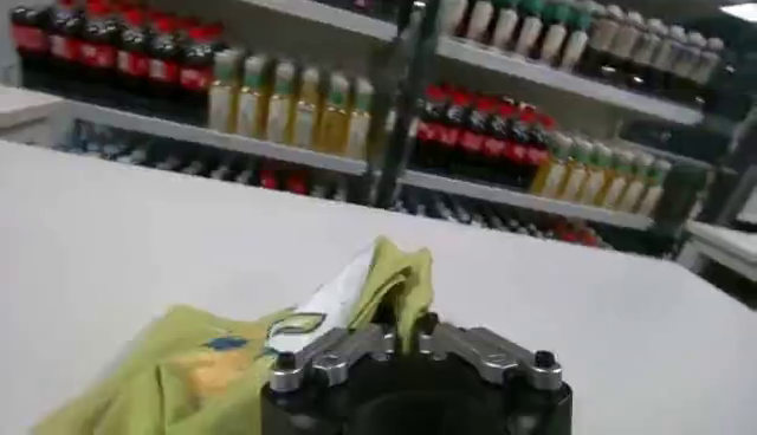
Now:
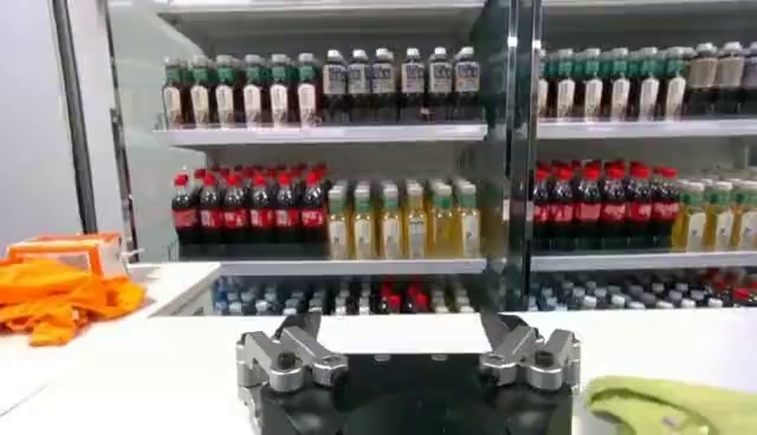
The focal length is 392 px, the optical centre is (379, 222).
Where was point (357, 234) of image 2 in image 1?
[241, 108]
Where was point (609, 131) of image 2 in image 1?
[508, 67]
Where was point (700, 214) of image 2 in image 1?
[560, 166]
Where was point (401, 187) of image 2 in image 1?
[297, 70]
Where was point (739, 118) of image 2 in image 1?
[619, 88]
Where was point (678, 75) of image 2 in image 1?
[583, 30]
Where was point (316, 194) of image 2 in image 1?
[201, 52]
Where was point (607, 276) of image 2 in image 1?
[474, 203]
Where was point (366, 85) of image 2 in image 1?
out of view
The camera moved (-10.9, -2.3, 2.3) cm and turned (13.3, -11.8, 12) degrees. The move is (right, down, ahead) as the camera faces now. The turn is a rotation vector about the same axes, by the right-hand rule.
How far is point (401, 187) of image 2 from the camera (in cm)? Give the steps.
In image 1: (297, 70)
Lens distortion: small
Without the rotation = (297, 70) rotated by (-13.3, 11.8, -12) degrees = (363, 180)
Disparity in x = 363 − 401 = -38 px
Pixels from centre = 363 − 379 = -16 px
Depth = (focal length × move right − pixels from centre × move ahead) / disparity = (392 × (-10.9) − (-16) × 2.3) / (-38) = (-4272.8 − (-36.8)) / (-38) = -4236 / (-38) = 111.5 cm
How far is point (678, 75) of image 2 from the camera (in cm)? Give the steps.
In image 1: (583, 30)
Lens distortion: small
Without the rotation = (583, 30) rotated by (-13.3, 11.8, -12) degrees = (632, 70)
Disparity in x = 632 − 678 = -46 px
Pixels from centre = 632 − 379 = 253 px
Depth = (focal length × move right − pixels from centre × move ahead) / disparity = (392 × (-10.9) − 253 × 2.3) / (-46) = (-4272.8 − 581.9) / (-46) = -4854.7 / (-46) = 105.5 cm
